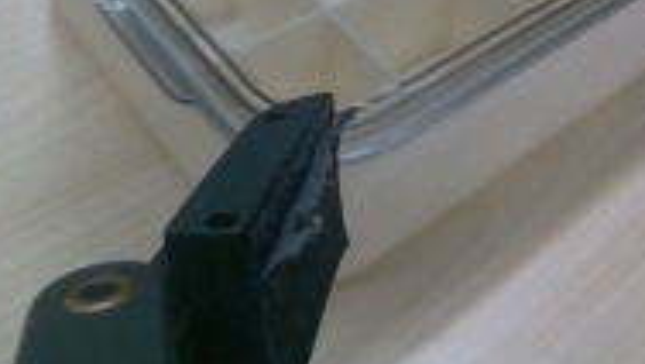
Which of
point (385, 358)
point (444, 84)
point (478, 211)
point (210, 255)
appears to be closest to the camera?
point (210, 255)

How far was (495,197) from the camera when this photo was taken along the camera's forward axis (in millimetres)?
257

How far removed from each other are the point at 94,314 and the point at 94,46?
222 millimetres

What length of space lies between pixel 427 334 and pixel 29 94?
162mm

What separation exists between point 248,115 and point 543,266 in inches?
4.80

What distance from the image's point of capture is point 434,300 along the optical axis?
236mm

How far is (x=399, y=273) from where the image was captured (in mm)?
241

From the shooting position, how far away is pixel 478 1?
262 mm

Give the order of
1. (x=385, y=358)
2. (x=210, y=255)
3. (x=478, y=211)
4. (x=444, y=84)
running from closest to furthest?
1. (x=210, y=255)
2. (x=444, y=84)
3. (x=385, y=358)
4. (x=478, y=211)

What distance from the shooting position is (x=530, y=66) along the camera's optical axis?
0.616ft

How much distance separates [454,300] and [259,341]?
169mm

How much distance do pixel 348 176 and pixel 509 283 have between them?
0.09 m

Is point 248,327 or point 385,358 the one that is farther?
point 385,358

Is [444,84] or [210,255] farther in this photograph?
[444,84]

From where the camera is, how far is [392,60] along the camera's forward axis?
0.28 m

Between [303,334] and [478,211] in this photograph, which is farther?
[478,211]

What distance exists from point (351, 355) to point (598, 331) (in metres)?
0.08

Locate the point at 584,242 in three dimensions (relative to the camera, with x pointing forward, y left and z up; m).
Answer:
(0.247, -0.090, -0.021)

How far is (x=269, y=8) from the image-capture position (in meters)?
0.28

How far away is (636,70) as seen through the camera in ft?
0.92

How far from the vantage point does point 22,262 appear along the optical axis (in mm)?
244

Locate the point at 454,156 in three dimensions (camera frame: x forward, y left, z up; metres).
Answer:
(0.216, -0.039, 0.007)

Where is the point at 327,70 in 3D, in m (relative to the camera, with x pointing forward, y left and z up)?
(0.251, -0.002, 0.037)
